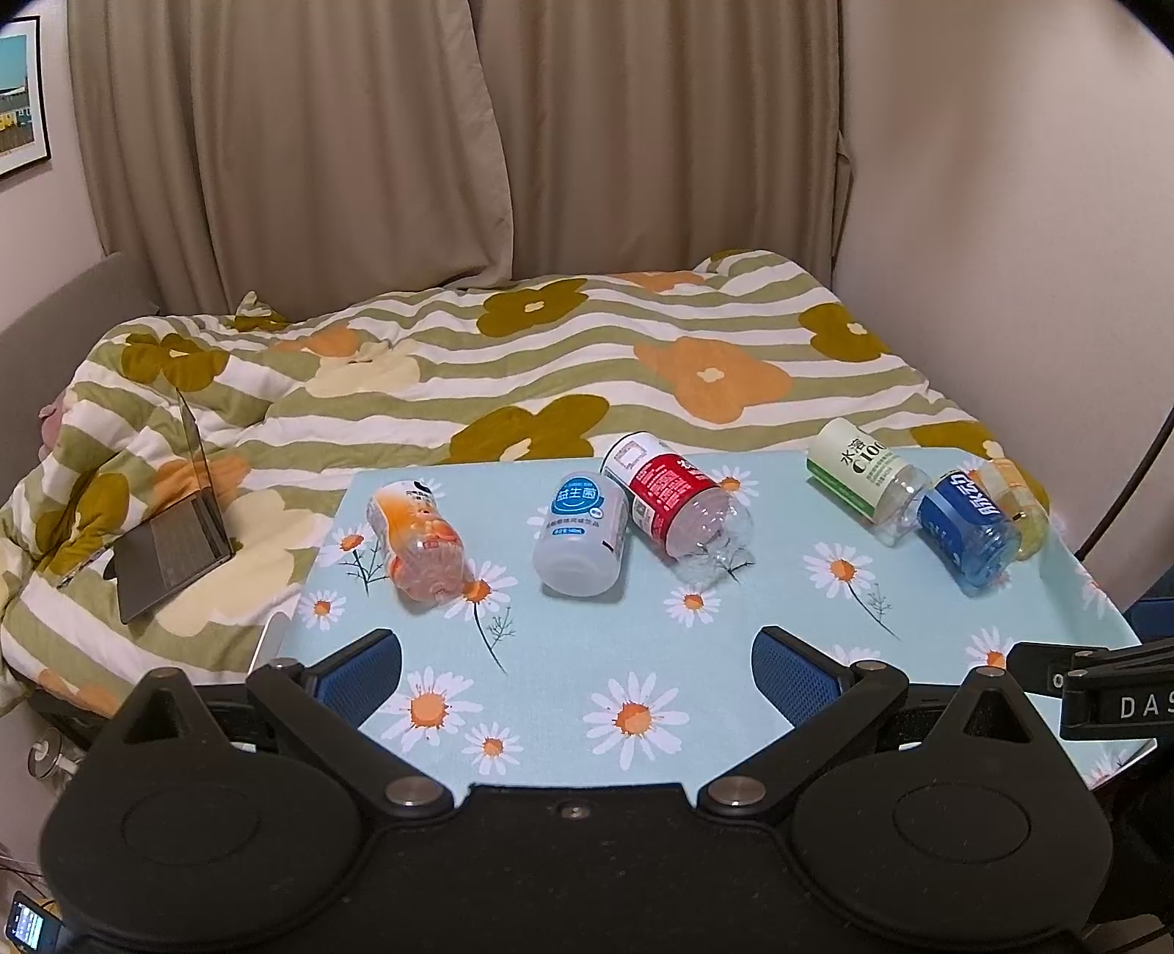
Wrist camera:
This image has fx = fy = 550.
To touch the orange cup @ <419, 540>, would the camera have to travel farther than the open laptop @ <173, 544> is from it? No
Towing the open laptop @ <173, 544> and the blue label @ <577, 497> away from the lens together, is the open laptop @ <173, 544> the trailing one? No
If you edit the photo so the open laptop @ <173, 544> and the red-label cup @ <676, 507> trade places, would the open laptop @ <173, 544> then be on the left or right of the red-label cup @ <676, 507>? Right
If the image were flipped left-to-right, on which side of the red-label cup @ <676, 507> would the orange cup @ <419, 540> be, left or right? Right
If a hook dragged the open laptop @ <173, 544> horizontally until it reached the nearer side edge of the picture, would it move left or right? Left
